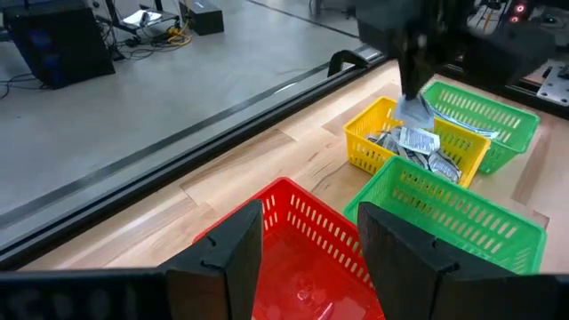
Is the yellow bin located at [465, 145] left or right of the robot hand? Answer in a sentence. To line up with the yellow bin located at [465, 145], the gripper must shift right.
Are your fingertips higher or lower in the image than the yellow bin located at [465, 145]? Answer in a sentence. The fingertips are lower in the image.
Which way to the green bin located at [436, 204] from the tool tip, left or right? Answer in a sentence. The green bin located at [436, 204] is positioned to the gripper's right.
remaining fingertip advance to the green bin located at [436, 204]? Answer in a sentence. The gripper's remaining advance to be level with the green bin located at [436, 204] is 18.7 cm.
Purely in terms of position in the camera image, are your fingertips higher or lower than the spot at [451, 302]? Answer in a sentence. In the camera image, the fingertips appear higher than the spot at [451, 302].
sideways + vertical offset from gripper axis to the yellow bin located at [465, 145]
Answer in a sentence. Aligning the claw with the yellow bin located at [465, 145] in the gripper's frame takes 22.3 cm to the right and 5.1 cm down.
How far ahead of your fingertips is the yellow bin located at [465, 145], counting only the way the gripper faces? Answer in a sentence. The forward offset of the yellow bin located at [465, 145] from the gripper's fingertips along the gripper's axis is 26.4 cm.
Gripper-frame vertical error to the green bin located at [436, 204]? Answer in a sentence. The up/down offset of the green bin located at [436, 204] from the tool axis, in the tool frame, is 9.7 cm down.
